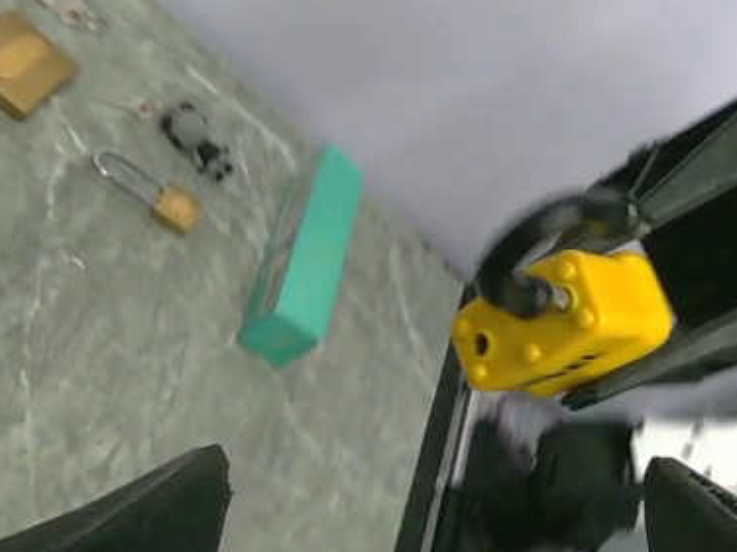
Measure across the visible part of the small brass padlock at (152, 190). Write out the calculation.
Actual size: about 7.6 cm
Opposite edges: (99, 151), (195, 223)
Size in the image = sqrt((195 - 99)^2 + (223 - 151)^2) = 120 px
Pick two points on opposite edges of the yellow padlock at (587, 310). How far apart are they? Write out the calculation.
Actual size: about 5.6 cm
Opposite edges: (463, 365), (657, 280)
Size in the image = sqrt((657 - 463)^2 + (365 - 280)^2) = 212 px
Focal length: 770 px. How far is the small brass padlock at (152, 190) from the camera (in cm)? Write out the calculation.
Distance from the camera = focal length * actual size / size in the image = 770 * 7.6 / 120 = 48.8 cm
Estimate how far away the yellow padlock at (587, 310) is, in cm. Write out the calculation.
Distance from the camera = focal length * actual size / size in the image = 770 * 5.6 / 212 = 20.3 cm
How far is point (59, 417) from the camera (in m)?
0.417
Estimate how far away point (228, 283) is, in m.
0.543
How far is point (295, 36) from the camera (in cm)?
65.9
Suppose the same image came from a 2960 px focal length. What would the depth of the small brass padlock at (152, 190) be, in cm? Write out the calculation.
Distance from the camera = focal length * actual size / size in the image = 2960 * 7.6 / 120 = 187.5 cm
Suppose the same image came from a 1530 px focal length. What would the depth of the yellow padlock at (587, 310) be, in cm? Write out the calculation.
Distance from the camera = focal length * actual size / size in the image = 1530 * 5.6 / 212 = 40.4 cm
